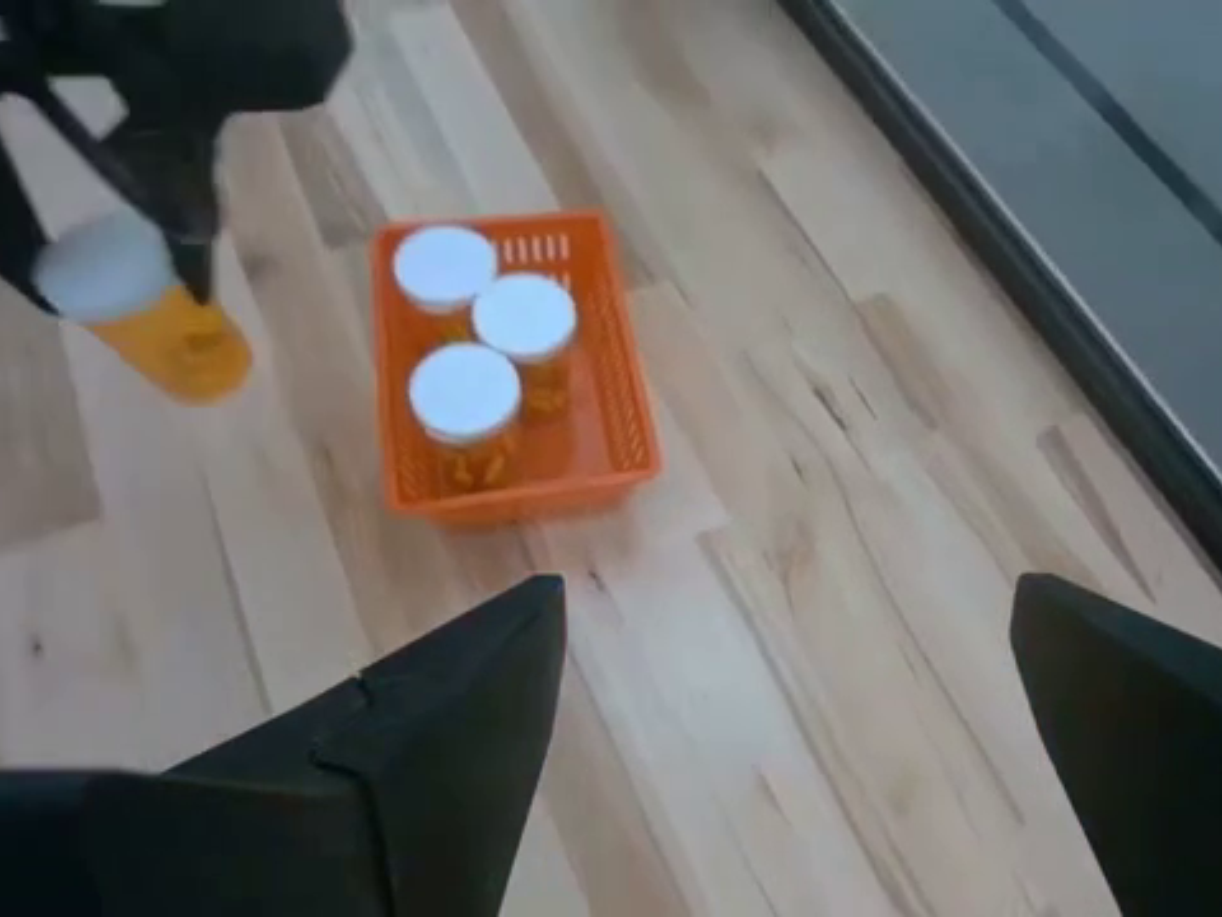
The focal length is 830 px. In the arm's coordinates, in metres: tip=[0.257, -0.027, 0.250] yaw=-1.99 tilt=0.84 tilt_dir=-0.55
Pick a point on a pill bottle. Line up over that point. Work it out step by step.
Pill bottle: pixel (103, 271)
Spot straight below the gripper: (645, 791)
Gap right in the picture: about -0.201 m
Gap up in the picture: about 0.152 m
Picture right, in the arm's axes = (cos(yaw), sin(yaw)) = (cos(-1.99), sin(-1.99)) = (-0.407, -0.913)
Picture up, in the arm's axes = (-sin(yaw), cos(yaw)) = (0.913, -0.407)
Move = gap right * picture right + gap up * picture up = -0.201 * (-0.407, -0.913) + 0.152 * (0.913, -0.407) = (0.221, 0.122) m
New position = tip + move = (0.257, -0.027) + (0.221, 0.122) = (0.478, 0.095) m
Distance to move = sqrt(0.221^2 + 0.122^2) = 0.252 m
Lined up to begin with (within 0.02 m)? 0.252 >= 0.02, so no
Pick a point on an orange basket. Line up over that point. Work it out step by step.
Orange basket: pixel (589, 482)
Spot straight below the gripper: (645, 791)
Gap right in the picture: about -0.032 m
Gap up in the picture: about 0.116 m
Picture right, in the arm's axes = (cos(yaw), sin(yaw)) = (cos(-1.99), sin(-1.99)) = (-0.407, -0.913)
Picture up, in the arm's axes = (-sin(yaw), cos(yaw)) = (0.913, -0.407)
Move = gap right * picture right + gap up * picture up = -0.032 * (-0.407, -0.913) + 0.116 * (0.913, -0.407) = (0.119, -0.018) m
New position = tip + move = (0.257, -0.027) + (0.119, -0.018) = (0.376, -0.045) m
Distance to move = sqrt(0.119^2 + (-0.018)^2) = 0.120 m
Lined up to begin with (within 0.02 m)? 0.120 >= 0.02, so no
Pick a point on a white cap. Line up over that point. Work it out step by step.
White cap: pixel (464, 380)
Spot straight below the gripper: (645, 791)
Gap right in the picture: about -0.086 m
Gap up in the picture: about 0.154 m
Picture right, in the arm's axes = (cos(yaw), sin(yaw)) = (cos(-1.99), sin(-1.99)) = (-0.407, -0.913)
Picture up, in the arm's axes = (-sin(yaw), cos(yaw)) = (0.913, -0.407)
Move = gap right * picture right + gap up * picture up = -0.086 * (-0.407, -0.913) + 0.154 * (0.913, -0.407) = (0.176, 0.016) m
New position = tip + move = (0.257, -0.027) + (0.176, 0.016) = (0.433, -0.011) m
Distance to move = sqrt(0.176^2 + 0.016^2) = 0.177 m
Lined up to begin with (within 0.02 m)? 0.177 >= 0.02, so no
